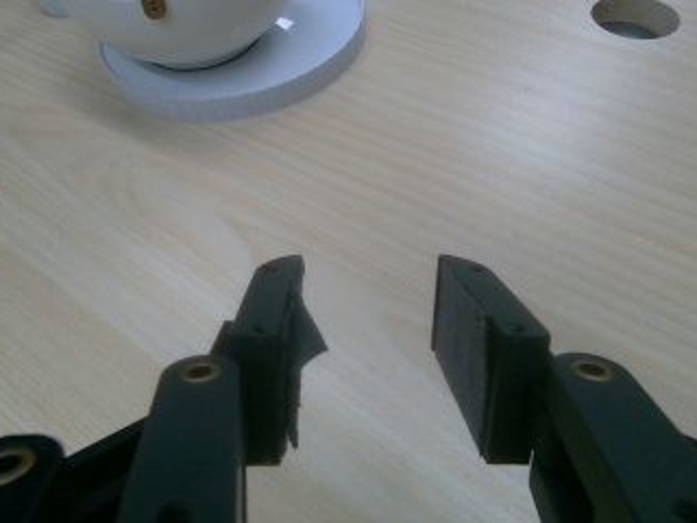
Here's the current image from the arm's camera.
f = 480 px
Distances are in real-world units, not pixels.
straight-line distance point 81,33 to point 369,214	26 cm
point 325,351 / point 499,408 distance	11 cm
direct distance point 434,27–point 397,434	25 cm
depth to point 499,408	8 cm
